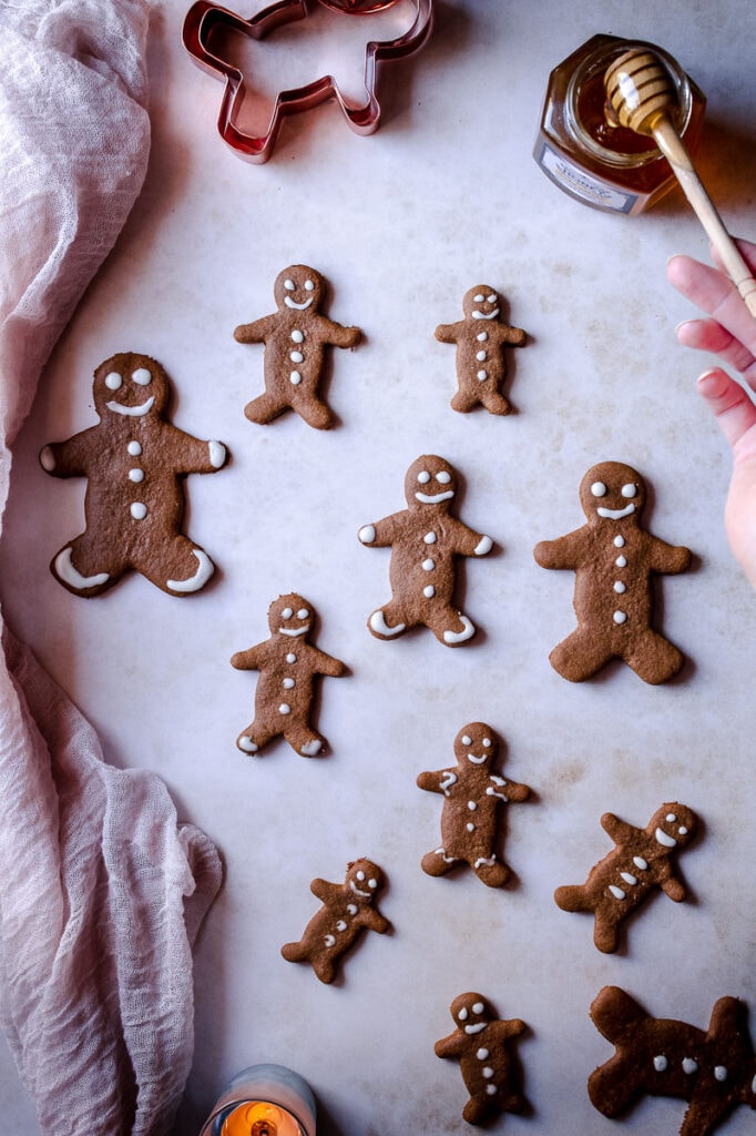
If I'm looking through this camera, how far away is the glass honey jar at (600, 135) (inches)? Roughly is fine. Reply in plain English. The glass honey jar at (600, 135) sits about 25 inches away.
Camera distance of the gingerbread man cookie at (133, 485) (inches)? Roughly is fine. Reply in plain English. Close to 27 inches.
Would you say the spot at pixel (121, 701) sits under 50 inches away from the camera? yes
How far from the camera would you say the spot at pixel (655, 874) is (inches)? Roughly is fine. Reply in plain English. 26 inches or so.
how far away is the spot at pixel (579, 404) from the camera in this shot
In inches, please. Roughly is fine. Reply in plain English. It's about 26 inches away.
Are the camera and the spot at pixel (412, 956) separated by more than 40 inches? no
